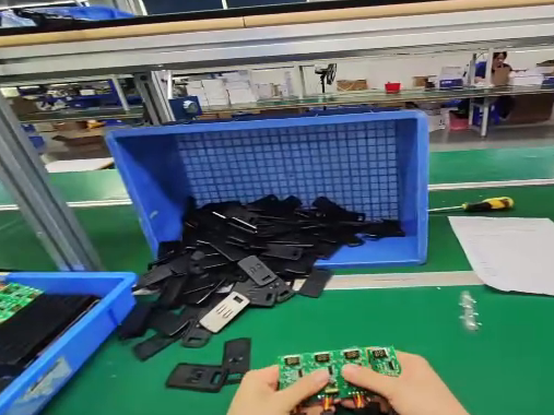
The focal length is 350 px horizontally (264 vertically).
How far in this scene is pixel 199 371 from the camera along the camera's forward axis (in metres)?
0.471

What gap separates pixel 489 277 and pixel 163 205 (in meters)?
0.577

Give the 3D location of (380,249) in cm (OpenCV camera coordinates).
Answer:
(19.7, 10.6, 64.8)

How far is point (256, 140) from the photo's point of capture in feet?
2.237

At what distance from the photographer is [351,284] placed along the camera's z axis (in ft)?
1.941

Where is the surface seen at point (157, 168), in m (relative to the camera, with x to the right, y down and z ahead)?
(-0.210, -0.097, 0.649)

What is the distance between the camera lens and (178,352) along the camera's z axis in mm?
505

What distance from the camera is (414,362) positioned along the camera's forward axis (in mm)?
365

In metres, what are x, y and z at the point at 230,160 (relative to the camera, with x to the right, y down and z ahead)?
(-0.092, -0.128, 0.720)

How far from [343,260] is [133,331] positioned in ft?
1.132

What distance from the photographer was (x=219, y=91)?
373.5 cm

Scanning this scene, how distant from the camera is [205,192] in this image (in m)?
0.769

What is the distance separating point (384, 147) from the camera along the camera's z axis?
2.115 ft

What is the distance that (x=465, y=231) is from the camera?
668 millimetres

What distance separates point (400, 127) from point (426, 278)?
35.7 centimetres
